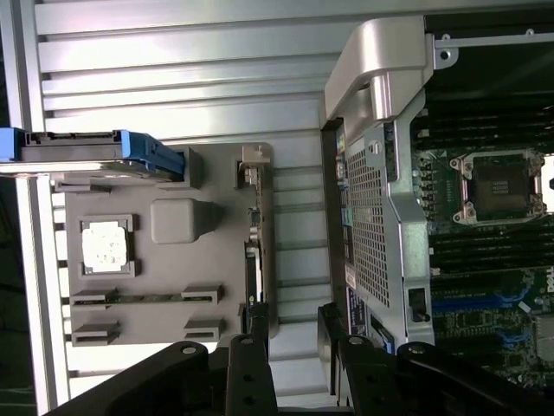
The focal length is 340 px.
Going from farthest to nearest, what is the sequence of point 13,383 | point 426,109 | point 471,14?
1. point 13,383
2. point 426,109
3. point 471,14

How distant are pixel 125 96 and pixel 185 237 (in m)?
0.23

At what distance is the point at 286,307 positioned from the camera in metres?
0.37

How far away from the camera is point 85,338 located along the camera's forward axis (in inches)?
13.19

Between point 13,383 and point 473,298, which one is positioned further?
point 13,383

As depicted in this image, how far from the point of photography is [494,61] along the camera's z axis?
9.02 inches

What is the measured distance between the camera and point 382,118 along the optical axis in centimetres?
20.4

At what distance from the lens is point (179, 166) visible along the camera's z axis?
30.2cm

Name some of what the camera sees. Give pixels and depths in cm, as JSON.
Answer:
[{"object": "thin dark gpu", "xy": [252, 261], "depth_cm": 28.3}]

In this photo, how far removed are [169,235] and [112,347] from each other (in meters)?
0.23

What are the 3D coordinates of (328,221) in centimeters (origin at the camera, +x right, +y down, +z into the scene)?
(5.3, 0.9, 34.8)

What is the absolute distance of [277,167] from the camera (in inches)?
14.29

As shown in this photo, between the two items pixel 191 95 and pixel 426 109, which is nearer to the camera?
pixel 426 109

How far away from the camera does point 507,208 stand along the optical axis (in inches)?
13.63

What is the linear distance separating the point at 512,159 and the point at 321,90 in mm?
208

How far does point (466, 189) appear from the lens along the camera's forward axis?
34.5 centimetres

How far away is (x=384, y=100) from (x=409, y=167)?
1.72 inches

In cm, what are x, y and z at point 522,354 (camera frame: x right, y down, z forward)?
(25.7, 14.9, 35.2)
